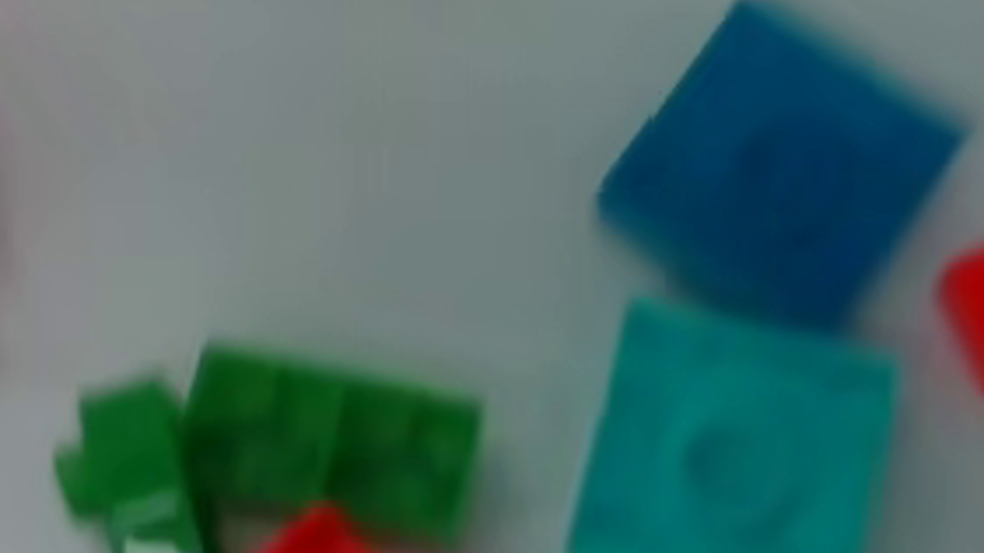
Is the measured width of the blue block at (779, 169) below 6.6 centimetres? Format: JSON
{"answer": true}
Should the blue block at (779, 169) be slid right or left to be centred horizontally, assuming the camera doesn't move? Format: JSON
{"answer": "left"}
